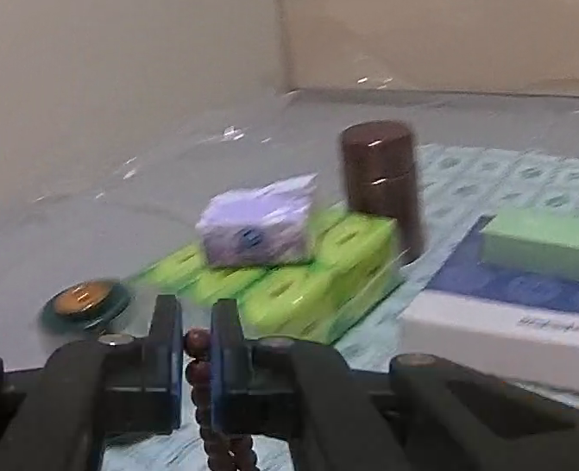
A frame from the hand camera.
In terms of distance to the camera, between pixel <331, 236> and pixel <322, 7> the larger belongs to pixel <322, 7>.
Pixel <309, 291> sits 70.3 cm from the camera.
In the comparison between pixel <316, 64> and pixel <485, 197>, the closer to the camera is pixel <485, 197>.
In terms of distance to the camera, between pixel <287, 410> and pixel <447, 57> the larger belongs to pixel <447, 57>.
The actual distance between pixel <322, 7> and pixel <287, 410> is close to 181.8 cm.
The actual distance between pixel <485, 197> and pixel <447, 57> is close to 67.4 cm.
